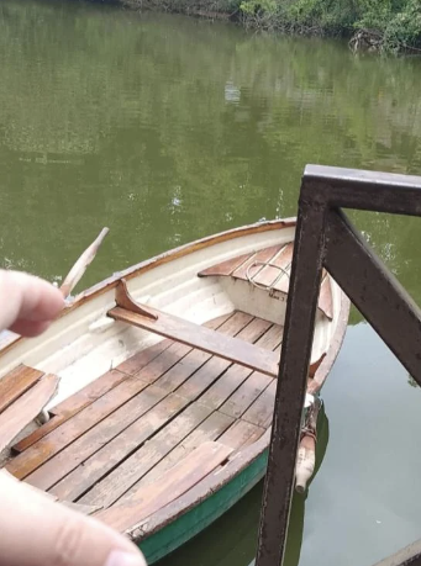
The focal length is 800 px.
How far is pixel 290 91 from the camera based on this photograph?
15.5 meters

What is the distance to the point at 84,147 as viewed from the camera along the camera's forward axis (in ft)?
34.7

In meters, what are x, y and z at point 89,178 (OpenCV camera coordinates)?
(-1.40, -1.22, 9.36)

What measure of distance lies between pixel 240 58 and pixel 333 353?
15816mm

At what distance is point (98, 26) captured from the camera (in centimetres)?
2281

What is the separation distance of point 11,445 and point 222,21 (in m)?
25.3

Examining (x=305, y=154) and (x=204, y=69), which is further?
(x=204, y=69)

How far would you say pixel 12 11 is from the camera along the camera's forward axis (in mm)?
24555

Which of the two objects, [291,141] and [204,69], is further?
[204,69]

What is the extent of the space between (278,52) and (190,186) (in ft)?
41.1

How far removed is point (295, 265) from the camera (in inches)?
52.2

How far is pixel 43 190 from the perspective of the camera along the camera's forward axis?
883 cm

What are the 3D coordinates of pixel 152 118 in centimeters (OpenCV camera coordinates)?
(-89, -253, 1240)

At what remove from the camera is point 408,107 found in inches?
588

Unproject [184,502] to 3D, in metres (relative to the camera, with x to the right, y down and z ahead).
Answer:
(-0.10, 0.86, 3.11)

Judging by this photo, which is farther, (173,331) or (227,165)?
(227,165)

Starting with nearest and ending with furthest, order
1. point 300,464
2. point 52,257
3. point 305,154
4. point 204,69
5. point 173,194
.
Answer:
point 300,464
point 52,257
point 173,194
point 305,154
point 204,69

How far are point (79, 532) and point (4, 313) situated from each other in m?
0.20

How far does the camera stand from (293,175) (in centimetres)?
1010

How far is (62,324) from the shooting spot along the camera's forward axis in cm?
425

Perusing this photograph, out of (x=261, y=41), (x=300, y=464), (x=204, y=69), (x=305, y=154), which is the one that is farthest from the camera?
(x=261, y=41)

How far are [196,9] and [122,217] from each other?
2179 centimetres

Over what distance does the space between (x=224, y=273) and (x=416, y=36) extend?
17931 millimetres
